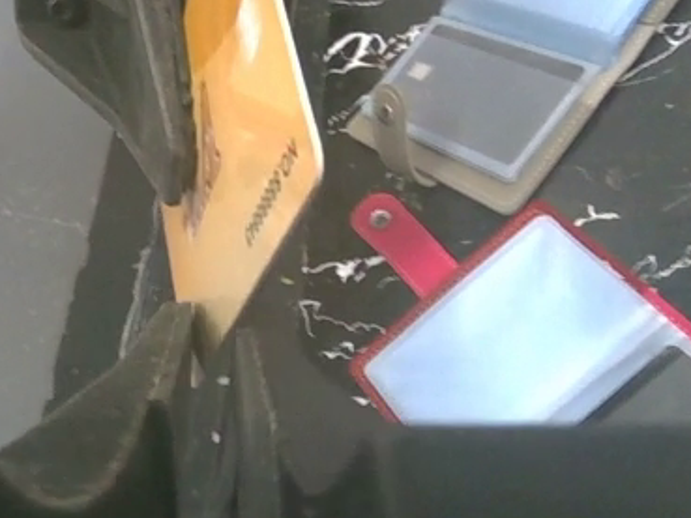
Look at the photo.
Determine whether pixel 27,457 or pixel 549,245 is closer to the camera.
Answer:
Pixel 27,457.
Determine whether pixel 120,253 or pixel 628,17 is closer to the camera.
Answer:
Pixel 628,17.
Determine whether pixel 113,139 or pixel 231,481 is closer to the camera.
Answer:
Pixel 231,481.
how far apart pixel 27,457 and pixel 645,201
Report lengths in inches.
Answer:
About 11.5 inches.
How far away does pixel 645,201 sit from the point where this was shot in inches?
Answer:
About 12.8 inches.
